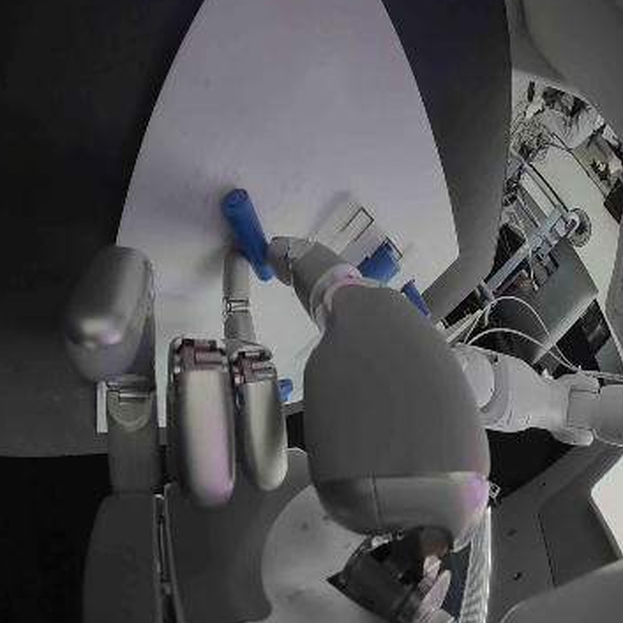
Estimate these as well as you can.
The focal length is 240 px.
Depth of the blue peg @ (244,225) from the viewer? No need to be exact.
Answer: ~11 centimetres
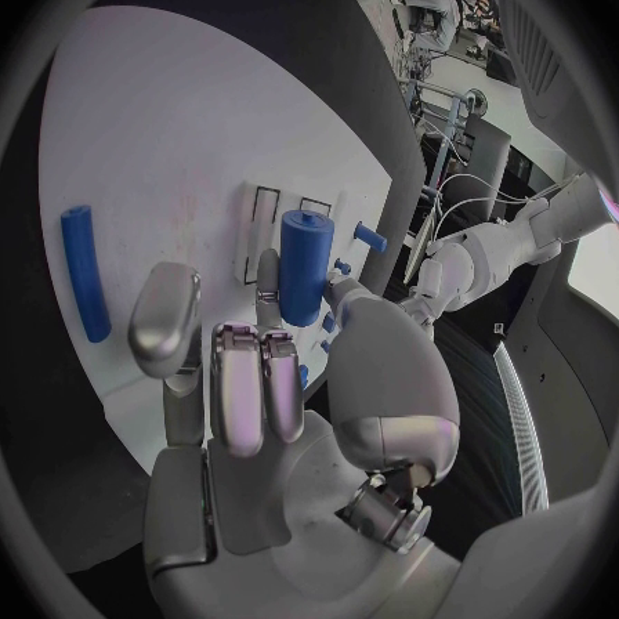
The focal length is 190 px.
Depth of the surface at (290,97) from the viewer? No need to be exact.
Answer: ~9 centimetres
